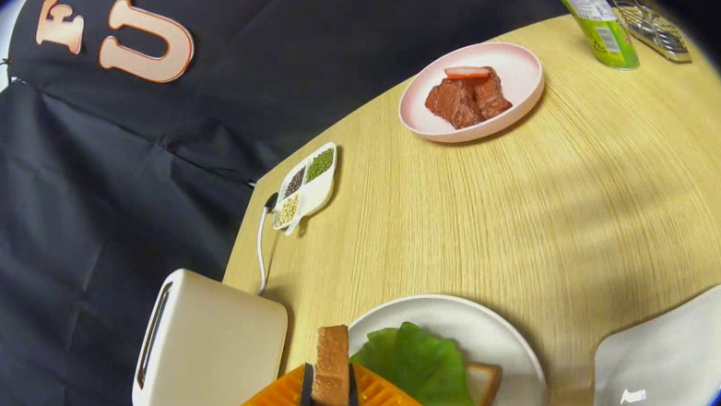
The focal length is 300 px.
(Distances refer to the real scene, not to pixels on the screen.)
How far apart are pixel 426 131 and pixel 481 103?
8.4cm

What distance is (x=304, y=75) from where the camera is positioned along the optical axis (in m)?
0.62

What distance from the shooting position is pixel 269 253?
499 mm

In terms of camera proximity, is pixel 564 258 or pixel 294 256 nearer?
pixel 564 258

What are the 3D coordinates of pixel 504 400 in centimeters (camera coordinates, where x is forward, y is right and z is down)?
(13.7, 9.8, 13.7)

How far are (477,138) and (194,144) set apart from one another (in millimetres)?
897

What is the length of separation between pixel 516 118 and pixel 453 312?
0.708ft

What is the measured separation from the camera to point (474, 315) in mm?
177

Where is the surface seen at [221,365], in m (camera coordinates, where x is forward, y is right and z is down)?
(0.246, -0.143, 0.190)

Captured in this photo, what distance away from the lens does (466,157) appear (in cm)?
30.7

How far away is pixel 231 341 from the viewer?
0.878ft

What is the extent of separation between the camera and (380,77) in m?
0.59

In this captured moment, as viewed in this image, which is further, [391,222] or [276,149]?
[276,149]

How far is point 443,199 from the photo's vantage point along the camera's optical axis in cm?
29.6

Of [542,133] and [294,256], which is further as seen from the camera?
[294,256]

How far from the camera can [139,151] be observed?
81.5 centimetres

